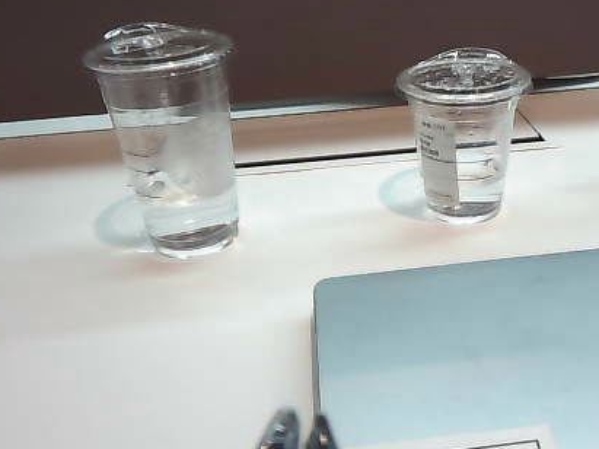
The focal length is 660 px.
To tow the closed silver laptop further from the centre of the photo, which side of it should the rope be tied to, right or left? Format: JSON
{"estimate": "right"}
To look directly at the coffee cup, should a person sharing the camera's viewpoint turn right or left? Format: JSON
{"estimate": "right"}
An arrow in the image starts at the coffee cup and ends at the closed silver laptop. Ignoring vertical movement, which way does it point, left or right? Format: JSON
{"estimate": "right"}
